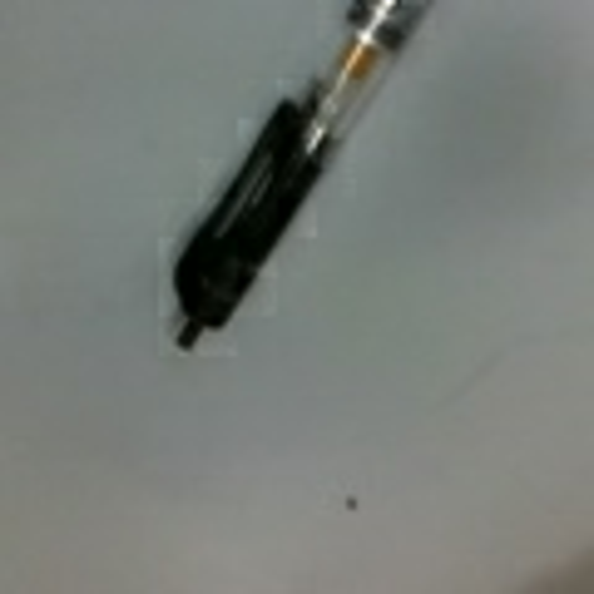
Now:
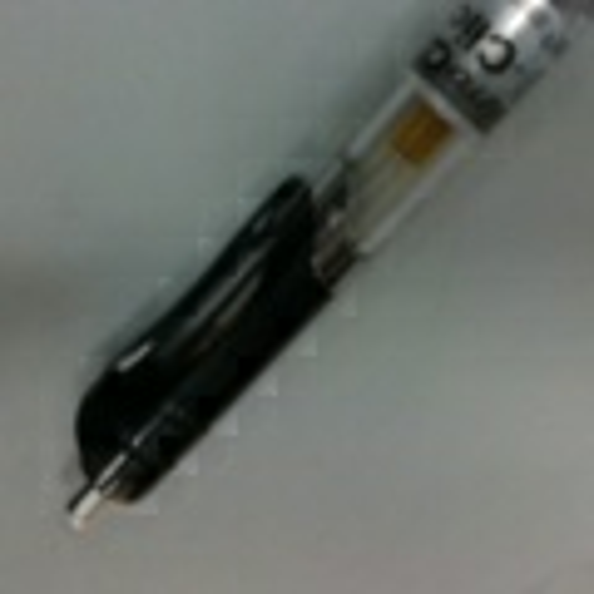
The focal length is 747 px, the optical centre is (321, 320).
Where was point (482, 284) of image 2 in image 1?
[417, 153]
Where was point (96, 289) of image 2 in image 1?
[174, 195]
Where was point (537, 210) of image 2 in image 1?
[443, 98]
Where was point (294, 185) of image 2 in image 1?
[287, 105]
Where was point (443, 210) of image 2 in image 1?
[384, 108]
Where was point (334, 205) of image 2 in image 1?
[311, 113]
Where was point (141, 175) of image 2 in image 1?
[192, 116]
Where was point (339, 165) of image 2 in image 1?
[311, 86]
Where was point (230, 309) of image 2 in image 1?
[259, 190]
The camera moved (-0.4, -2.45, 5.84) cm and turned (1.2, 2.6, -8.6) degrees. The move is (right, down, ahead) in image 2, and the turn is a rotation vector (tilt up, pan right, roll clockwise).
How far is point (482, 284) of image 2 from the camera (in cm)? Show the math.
In image 1: (417, 153)
Lens distortion: small
Without the rotation = (417, 153) rotated by (-1.2, -2.6, 8.6) degrees = (405, 184)
Disparity in y = 184 - 284 = -100 px
Pixels from centre = 184 - 320 = -136 px
Depth = (focal length * move down - pixels from centre * move ahead) / disparity = (747 * (-2.45) - (-136) * 5.84) / (-100) = (-1830.15 - (-794.24)) / (-100) = -1035.91 / (-100) = 10.4 cm
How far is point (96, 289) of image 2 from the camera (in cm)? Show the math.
In image 1: (174, 195)
Lens distortion: small
Without the rotation = (174, 195) rotated by (-1.2, -2.6, 8.6) degrees = (159, 187)
Disparity in y = 187 - 289 = -102 px
Pixels from centre = 187 - 320 = -133 px
Depth = (focal length * move down - pixels from centre * move ahead) / disparity = (747 * (-2.45) - (-133) * 5.84) / (-102) = (-1830.15 - (-776.72)) / (-102) = -1053.43 / (-102) = 10.3 cm
